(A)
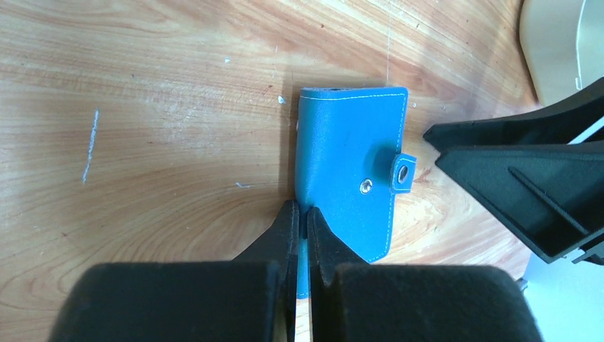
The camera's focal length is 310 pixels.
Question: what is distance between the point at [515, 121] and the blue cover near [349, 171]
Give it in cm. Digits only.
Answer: 12.5

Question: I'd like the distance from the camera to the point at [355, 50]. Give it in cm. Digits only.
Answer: 15.1

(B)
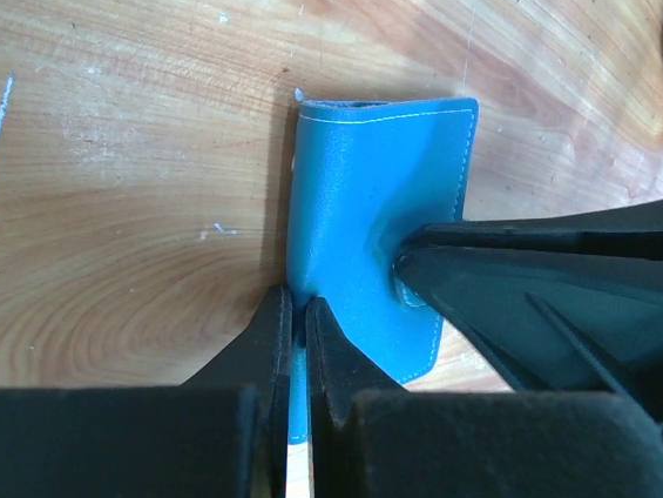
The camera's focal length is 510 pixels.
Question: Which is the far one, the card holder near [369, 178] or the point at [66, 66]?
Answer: card holder near [369, 178]

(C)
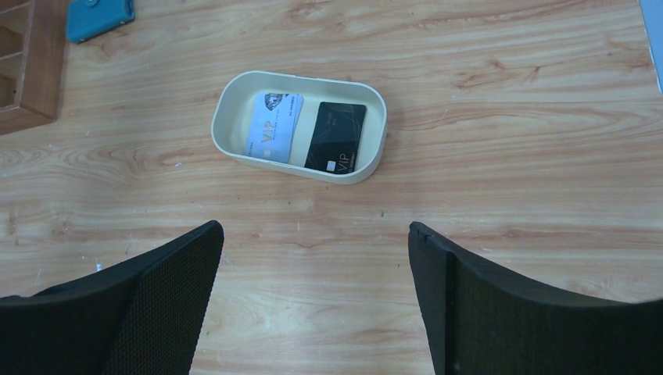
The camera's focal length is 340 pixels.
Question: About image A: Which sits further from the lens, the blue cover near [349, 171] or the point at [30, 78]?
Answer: blue cover near [349, 171]

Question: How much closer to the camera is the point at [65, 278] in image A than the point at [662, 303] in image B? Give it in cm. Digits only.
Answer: 2.4

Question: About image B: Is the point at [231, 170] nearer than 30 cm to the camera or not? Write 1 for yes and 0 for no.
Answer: 1

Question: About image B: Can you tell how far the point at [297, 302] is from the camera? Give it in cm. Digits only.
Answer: 14.1

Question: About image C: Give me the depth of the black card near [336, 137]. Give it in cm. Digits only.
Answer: 37.5

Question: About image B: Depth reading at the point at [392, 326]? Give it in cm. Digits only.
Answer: 17.5

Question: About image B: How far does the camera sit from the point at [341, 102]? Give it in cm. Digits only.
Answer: 13.9

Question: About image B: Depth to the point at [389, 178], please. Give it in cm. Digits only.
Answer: 14.7

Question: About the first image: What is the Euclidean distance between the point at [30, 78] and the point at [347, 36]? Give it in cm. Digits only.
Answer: 12.0

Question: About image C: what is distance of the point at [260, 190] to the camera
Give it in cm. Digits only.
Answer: 38.9

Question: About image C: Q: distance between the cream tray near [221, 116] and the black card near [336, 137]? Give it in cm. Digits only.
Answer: 13.4

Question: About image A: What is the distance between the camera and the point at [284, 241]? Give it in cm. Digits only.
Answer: 9.7

